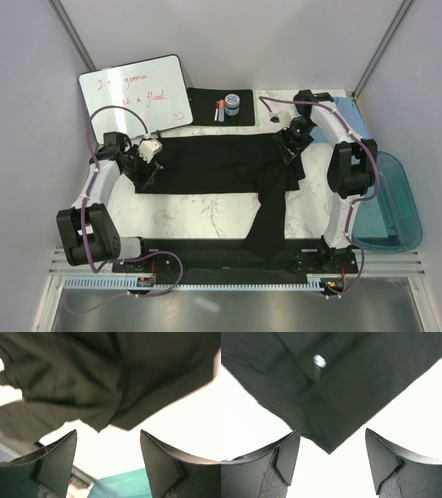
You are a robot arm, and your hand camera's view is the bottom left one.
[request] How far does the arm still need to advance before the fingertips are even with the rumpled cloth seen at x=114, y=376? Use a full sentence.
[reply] Measured along the approach axis, the fingertips are short of the rumpled cloth seen at x=114, y=376 by 7.8 cm.
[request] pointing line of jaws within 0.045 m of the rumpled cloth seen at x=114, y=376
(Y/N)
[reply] Y
